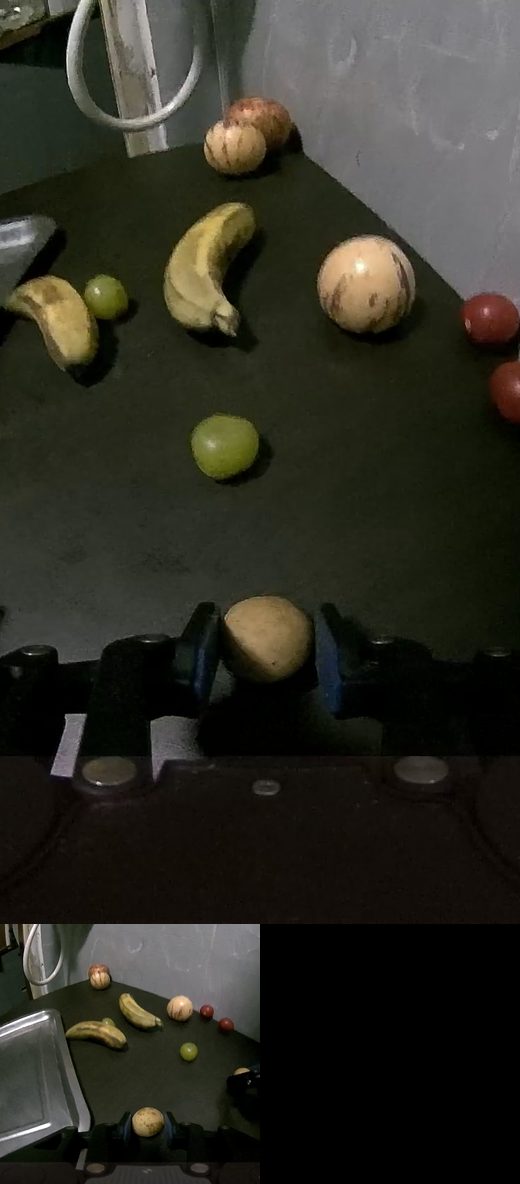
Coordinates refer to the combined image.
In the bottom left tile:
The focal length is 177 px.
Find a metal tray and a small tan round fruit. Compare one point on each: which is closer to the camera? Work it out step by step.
Metal tray: at (14, 1075), depth: about 21.4 cm
Small tan round fruit: at (147, 1122), depth: about 15.1 cm
Comparison: 15.1 < 21.4
Closer: small tan round fruit
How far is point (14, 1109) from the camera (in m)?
0.18
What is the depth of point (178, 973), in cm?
36.4
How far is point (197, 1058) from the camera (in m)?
0.27
